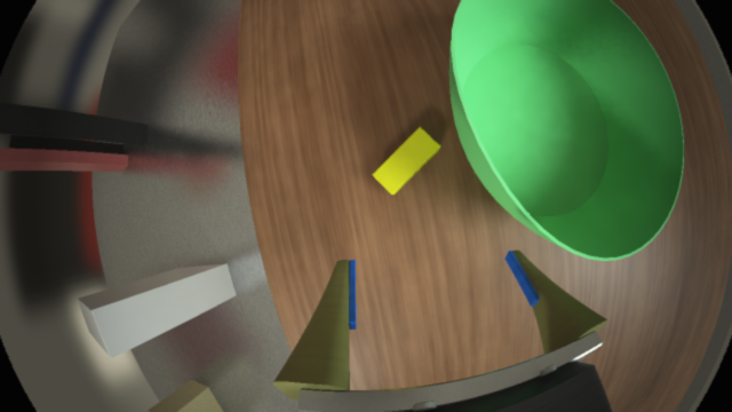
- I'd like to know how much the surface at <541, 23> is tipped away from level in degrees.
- approximately 77°
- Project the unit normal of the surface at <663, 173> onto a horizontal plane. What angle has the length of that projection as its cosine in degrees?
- approximately 3°
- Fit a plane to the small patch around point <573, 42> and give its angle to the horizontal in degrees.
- approximately 76°
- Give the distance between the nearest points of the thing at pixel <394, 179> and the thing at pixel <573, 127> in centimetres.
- approximately 1.6 cm
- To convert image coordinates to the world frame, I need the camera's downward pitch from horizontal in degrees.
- approximately 76°
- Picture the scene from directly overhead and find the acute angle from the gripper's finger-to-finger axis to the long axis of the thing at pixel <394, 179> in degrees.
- approximately 44°
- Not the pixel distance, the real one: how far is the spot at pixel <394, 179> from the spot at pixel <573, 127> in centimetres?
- approximately 17.4 cm
